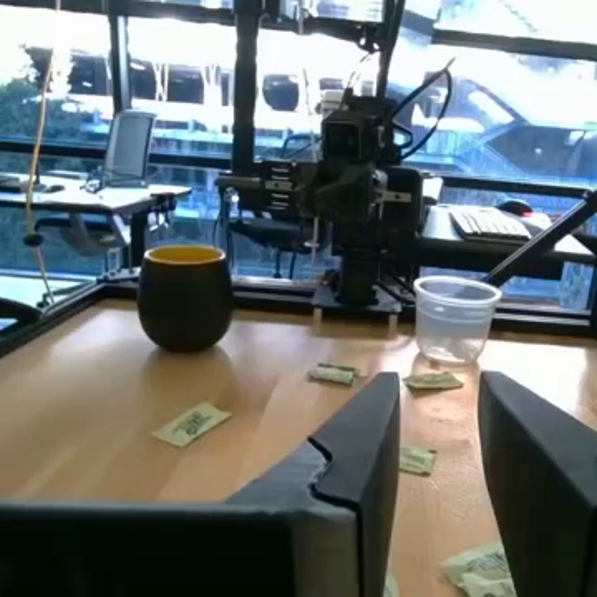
I'm curious how wide the cup at (184, 276) is. Use inches. Return JSON.
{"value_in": 3.9}

